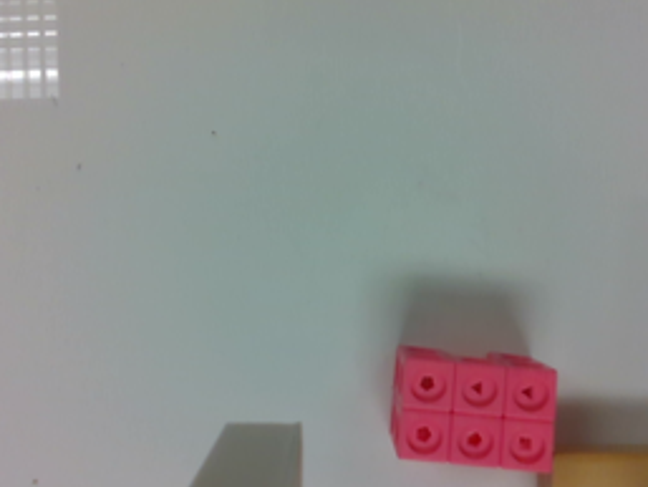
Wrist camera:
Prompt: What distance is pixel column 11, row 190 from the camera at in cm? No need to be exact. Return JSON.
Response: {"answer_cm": 33}

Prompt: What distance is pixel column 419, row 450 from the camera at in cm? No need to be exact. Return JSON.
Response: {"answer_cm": 30}

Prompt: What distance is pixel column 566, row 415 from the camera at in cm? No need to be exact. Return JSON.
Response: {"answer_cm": 33}

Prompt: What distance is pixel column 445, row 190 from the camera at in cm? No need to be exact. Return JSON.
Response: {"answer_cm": 33}

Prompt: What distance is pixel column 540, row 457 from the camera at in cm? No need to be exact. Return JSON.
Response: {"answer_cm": 29}

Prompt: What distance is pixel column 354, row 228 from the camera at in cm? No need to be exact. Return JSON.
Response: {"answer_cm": 33}

